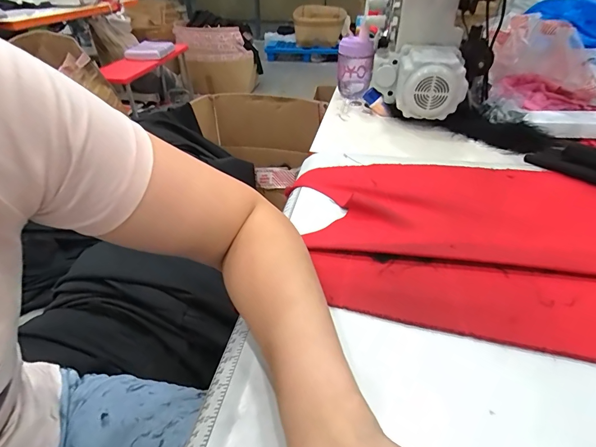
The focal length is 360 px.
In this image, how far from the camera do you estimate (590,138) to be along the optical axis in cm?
64.4

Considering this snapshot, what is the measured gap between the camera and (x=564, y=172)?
1.714ft

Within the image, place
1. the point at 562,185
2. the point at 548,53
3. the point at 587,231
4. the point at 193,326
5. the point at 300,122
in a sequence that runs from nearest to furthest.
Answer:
the point at 587,231 < the point at 562,185 < the point at 193,326 < the point at 548,53 < the point at 300,122

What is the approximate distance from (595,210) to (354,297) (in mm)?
341

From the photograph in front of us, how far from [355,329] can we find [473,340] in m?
0.098

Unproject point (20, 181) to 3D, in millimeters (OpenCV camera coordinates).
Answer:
(-150, -23, 196)

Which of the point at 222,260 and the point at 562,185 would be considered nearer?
the point at 222,260

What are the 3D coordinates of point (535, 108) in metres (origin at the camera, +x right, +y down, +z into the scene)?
(0.469, -0.227, 0.715)

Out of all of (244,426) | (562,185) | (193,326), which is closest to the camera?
(244,426)

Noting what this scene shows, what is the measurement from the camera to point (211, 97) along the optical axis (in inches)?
59.54

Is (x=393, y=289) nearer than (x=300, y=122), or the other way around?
(x=393, y=289)

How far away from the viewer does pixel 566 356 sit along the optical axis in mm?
287

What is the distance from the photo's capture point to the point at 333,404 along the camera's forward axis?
0.210 m

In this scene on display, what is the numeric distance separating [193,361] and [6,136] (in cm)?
47.0

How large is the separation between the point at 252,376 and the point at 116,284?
476mm

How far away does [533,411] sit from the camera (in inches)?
10.83

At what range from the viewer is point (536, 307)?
12.82 inches

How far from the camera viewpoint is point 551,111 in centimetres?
70.2

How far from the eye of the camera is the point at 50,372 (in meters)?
0.433

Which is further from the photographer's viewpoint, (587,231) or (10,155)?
(587,231)

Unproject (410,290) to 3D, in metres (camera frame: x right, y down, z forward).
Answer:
(0.107, 0.064, 0.343)

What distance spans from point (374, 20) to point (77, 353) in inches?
31.94

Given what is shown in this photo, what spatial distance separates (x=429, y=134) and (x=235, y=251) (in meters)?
0.526
